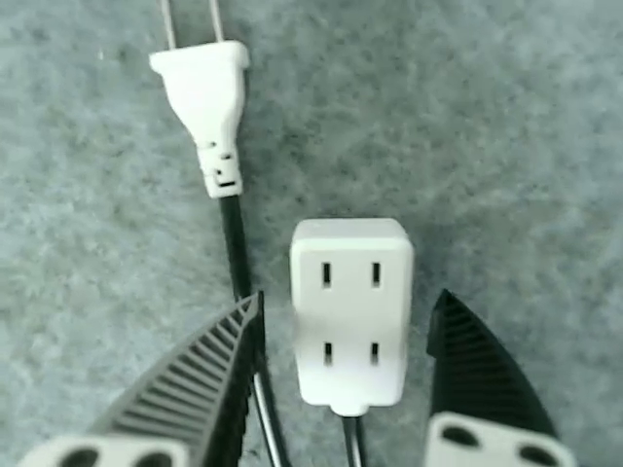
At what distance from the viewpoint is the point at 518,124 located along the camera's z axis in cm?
12.2

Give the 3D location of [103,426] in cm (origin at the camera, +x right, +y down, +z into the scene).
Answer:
(-3.7, 3.4, 7.9)

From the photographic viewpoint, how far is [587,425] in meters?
0.135

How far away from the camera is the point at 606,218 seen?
12.4 centimetres

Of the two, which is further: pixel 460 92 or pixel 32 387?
pixel 32 387

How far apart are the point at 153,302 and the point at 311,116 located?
0.074 metres

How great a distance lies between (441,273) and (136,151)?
0.096 m

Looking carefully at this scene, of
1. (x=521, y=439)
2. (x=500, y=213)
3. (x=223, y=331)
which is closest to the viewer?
(x=521, y=439)

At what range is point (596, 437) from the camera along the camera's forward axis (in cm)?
13.5

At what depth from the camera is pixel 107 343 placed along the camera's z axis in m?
0.139

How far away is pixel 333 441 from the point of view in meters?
0.140

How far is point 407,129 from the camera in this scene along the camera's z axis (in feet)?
0.406

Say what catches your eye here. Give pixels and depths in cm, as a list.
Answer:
- white two-prong plug (204, 92): 11.4 cm
- white outlet block (350, 311): 11.0 cm

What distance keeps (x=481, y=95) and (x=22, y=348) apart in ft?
0.522

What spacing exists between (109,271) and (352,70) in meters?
0.094

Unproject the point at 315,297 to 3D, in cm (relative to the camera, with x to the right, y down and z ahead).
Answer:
(0.2, 1.6, 11.0)

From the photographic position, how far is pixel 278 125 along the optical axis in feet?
0.413

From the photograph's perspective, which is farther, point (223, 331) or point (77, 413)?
point (77, 413)
